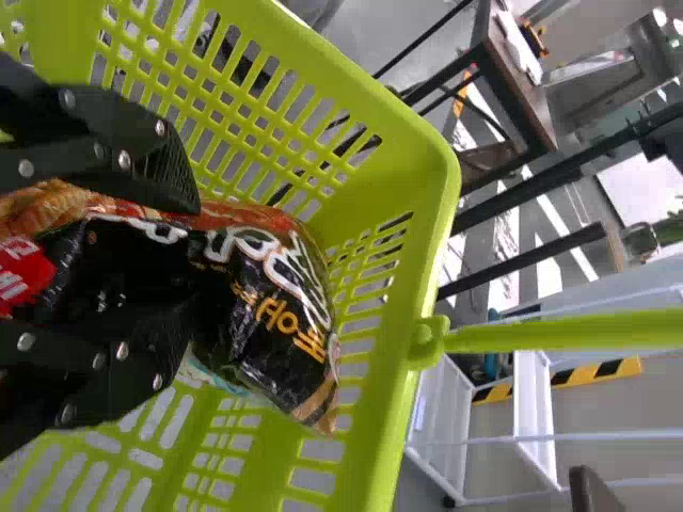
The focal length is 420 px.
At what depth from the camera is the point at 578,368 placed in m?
1.739

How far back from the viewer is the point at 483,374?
2.131 meters

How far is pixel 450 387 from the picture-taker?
189.3 centimetres

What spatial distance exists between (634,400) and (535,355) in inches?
14.02

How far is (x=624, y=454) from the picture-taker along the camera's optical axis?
138.0cm

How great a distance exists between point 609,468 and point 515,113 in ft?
3.932

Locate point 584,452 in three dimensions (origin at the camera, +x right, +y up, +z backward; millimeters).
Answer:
(838, -704, -1466)

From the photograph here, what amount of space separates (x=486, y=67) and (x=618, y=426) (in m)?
1.317

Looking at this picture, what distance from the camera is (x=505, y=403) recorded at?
1.861 meters

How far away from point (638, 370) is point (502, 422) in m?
0.566

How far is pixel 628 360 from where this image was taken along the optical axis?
5.343ft

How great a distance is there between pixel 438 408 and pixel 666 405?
792 mm

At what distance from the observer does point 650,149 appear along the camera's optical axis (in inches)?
55.08

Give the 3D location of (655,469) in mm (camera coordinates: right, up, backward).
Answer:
(957, -671, -1290)

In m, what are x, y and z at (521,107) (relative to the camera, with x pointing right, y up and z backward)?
(0.432, 0.363, -1.033)

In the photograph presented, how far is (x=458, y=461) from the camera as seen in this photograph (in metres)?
1.708

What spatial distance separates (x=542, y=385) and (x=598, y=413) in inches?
8.14

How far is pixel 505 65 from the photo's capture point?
975 millimetres
